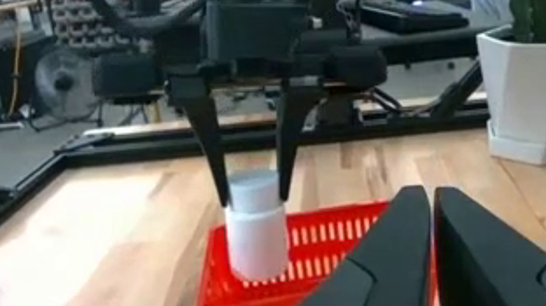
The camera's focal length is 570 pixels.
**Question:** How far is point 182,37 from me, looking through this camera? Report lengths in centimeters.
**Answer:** 35.0cm from the camera.

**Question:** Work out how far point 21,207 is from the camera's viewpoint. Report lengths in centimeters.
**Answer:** Depth: 65.6cm.

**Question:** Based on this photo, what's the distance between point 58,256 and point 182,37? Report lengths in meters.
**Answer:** About 0.284m.

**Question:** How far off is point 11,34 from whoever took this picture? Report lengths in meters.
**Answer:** The camera is 3.876m from point 11,34.

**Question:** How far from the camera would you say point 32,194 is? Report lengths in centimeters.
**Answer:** Around 67.8cm.

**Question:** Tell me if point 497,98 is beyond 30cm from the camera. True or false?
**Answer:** true

